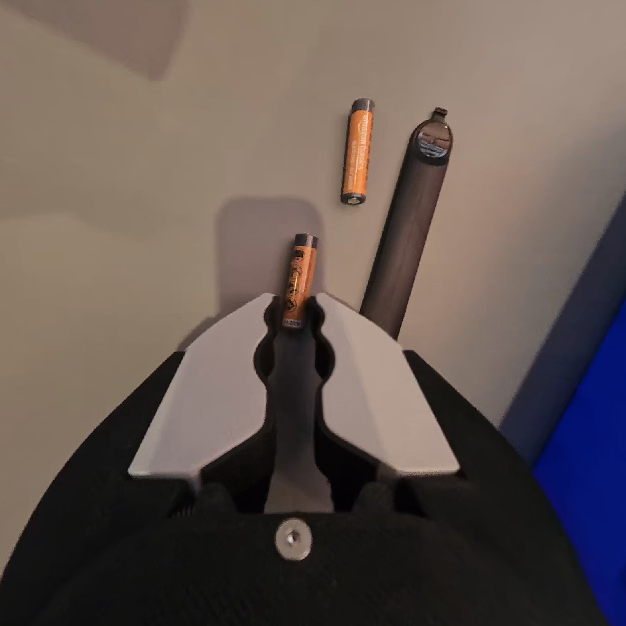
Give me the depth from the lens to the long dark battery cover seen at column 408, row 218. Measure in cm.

14.7

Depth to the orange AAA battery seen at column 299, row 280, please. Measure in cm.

13.9

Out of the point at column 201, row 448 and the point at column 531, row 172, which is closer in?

point at column 201, row 448

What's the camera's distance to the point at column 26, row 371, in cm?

13.7

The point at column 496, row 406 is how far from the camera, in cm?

15.5

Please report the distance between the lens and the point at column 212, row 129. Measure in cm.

14.4

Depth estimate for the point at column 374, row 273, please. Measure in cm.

14.8

